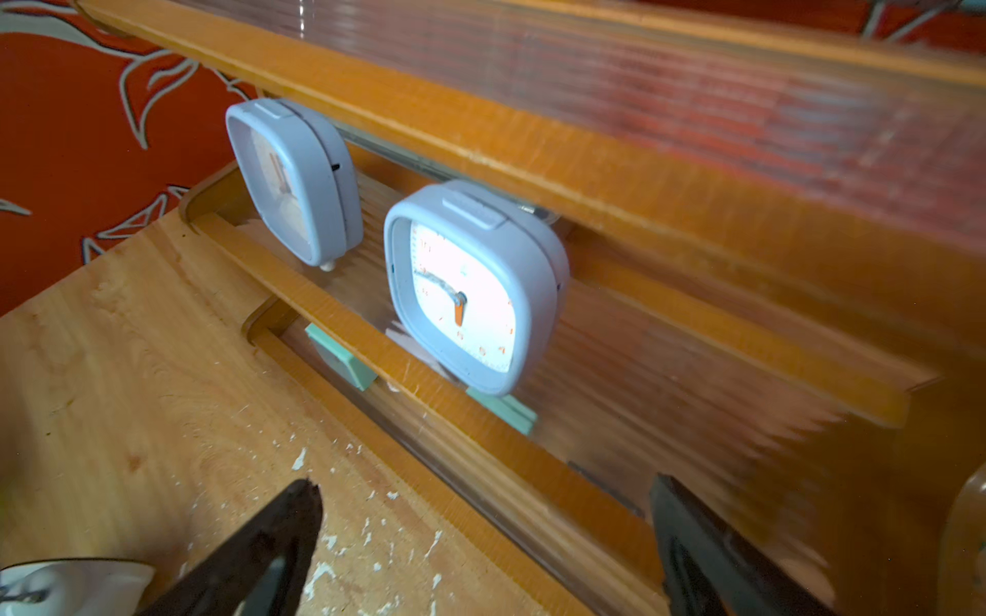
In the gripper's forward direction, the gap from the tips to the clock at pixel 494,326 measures 0.086 metres.
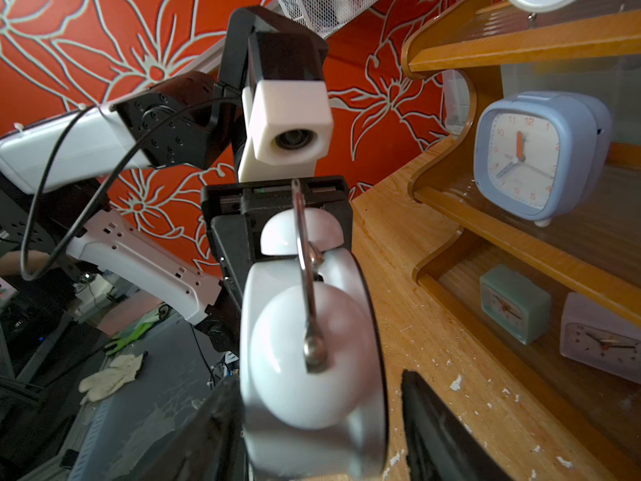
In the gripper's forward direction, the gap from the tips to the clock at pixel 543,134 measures 0.150 metres.
